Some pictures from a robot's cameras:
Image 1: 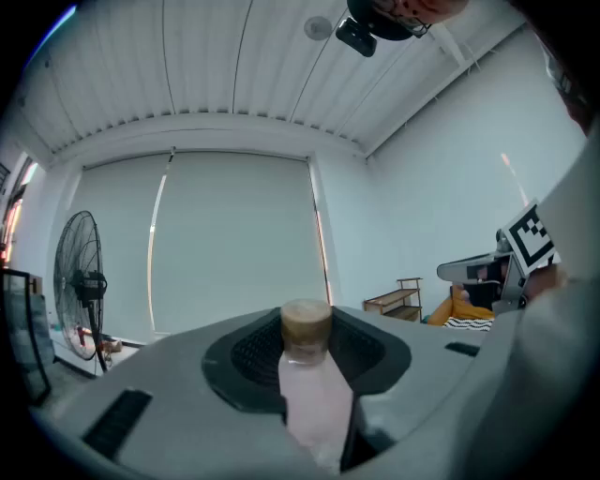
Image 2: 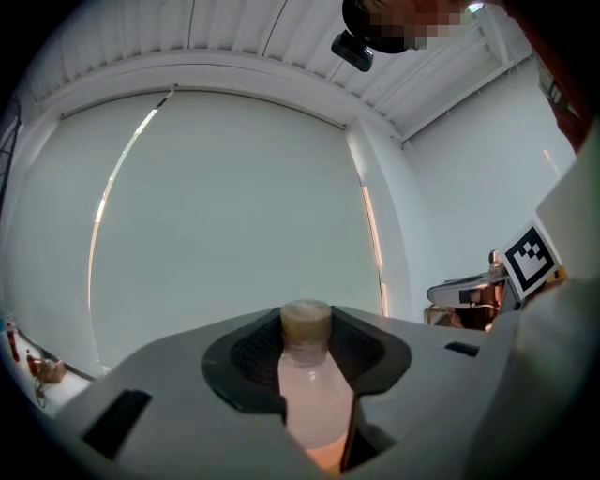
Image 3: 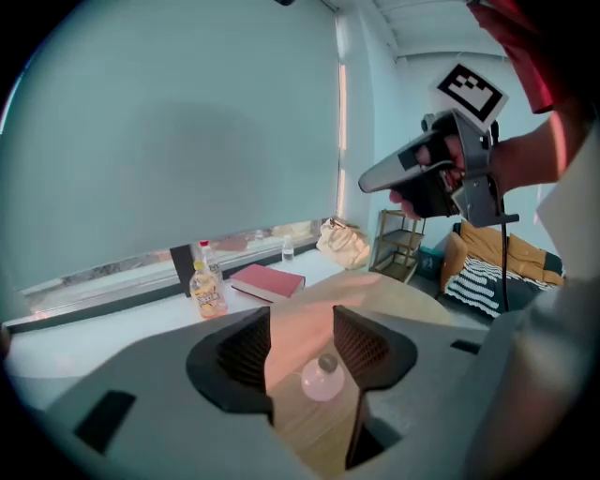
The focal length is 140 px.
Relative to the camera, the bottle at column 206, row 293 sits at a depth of 0.37 meters.
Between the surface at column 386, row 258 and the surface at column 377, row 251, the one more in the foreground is the surface at column 377, row 251.
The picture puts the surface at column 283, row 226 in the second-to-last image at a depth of 0.74 meters.
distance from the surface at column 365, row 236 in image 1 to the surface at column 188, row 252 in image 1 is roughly 1.91 meters
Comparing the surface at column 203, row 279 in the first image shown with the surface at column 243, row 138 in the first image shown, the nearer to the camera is the surface at column 203, row 279 in the first image shown.
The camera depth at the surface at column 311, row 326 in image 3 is 0.35 meters.
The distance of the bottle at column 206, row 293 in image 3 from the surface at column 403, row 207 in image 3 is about 0.51 meters.
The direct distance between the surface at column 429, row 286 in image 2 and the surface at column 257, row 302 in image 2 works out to 1.36 meters.
